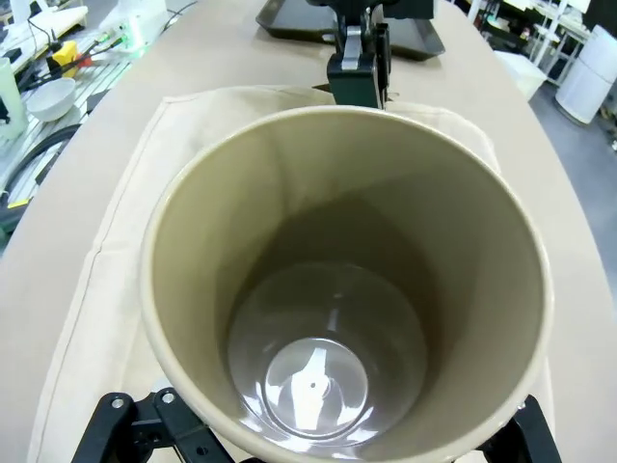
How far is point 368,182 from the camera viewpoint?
11.4cm

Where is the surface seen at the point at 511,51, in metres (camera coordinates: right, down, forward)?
(1.648, -1.573, 2.243)

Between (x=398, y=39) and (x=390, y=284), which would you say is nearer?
(x=390, y=284)

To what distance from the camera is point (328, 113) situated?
98 millimetres

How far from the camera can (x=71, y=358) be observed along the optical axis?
0.192m

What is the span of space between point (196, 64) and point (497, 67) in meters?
0.506

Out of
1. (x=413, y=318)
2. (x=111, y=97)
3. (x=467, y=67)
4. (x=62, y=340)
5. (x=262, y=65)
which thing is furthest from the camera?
(x=467, y=67)

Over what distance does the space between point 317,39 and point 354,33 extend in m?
0.308

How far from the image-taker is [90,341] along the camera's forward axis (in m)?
0.201

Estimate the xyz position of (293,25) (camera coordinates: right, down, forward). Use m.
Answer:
(-0.029, -0.344, 0.482)

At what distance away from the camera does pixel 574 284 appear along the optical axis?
0.269 meters

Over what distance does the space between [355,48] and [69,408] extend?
294mm

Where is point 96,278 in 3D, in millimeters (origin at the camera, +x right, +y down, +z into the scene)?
(-161, 27, 228)

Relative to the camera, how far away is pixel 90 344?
0.200 meters

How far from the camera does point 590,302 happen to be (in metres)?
0.260

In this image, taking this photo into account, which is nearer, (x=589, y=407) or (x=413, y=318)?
(x=413, y=318)

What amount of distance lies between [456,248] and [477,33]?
0.754 metres

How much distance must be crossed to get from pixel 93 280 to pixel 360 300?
0.659ft

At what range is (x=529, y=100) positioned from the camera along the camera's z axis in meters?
2.312

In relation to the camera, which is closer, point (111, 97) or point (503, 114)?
point (111, 97)

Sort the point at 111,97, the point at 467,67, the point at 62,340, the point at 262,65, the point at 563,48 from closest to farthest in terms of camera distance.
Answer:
the point at 62,340, the point at 111,97, the point at 262,65, the point at 467,67, the point at 563,48

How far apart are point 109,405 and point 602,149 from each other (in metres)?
3.386

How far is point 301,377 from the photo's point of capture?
149 mm
